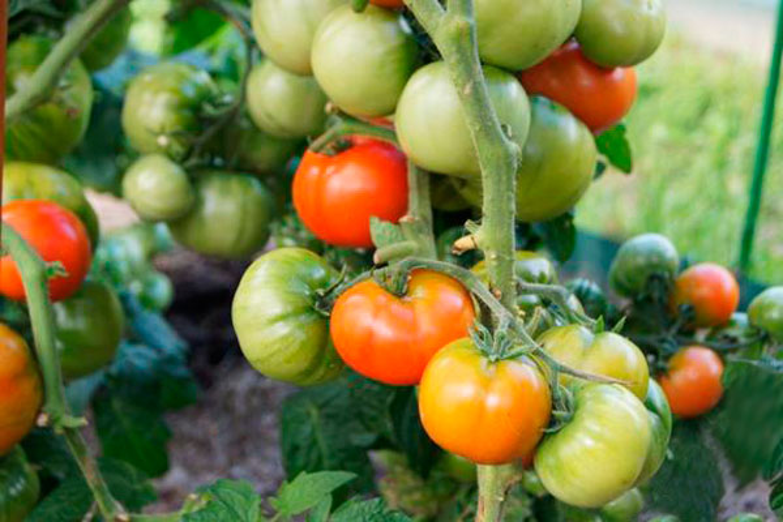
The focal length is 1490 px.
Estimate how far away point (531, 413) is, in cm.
68.1
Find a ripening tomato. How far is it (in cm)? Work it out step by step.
Pixel: (399, 325)
Edges: (334, 346), (471, 302)
Size in the image = √((471 - 334)² + (346 - 302)²) = 144 px
Physical size ≈ 7.1 cm
Distance from the camera = focal length · physical size / size in the image = 1490 · 7.1 / 144 = 73.5 cm
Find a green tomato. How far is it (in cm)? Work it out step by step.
Pixel: (286, 317)
Edges: (274, 251), (298, 384)
Size in the image = √((298 - 274)² + (384 - 251)²) = 135 px
Physical size ≈ 7.1 cm
Distance from the camera = focal length · physical size / size in the image = 1490 · 7.1 / 135 = 78.4 cm
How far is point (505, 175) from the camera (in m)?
0.69
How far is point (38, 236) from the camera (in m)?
0.90
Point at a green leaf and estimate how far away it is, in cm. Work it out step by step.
Pixel: (308, 491)
Edges: (274, 506), (355, 474)
Size in the image = √((355 - 274)² + (506 - 474)²) = 87 px
Physical size ≈ 4.6 cm
Distance from the camera = focal length · physical size / size in the image = 1490 · 4.6 / 87 = 78.8 cm
